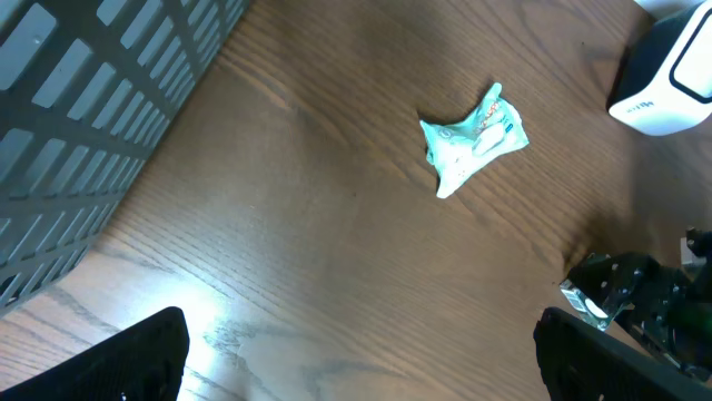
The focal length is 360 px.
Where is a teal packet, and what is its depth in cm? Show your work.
Pixel: (468, 143)
Endpoints: (428, 161), (518, 115)
Size in pixels = √((518 - 428)² + (161 - 115)²) = 101 px
Actual size ≈ 10.4 cm
Distance = focal length · actual size / size in pixels = 360 · 10.4 / 101 = 37.1 cm
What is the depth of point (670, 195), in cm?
46.5
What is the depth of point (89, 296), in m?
0.312
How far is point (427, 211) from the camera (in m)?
0.386
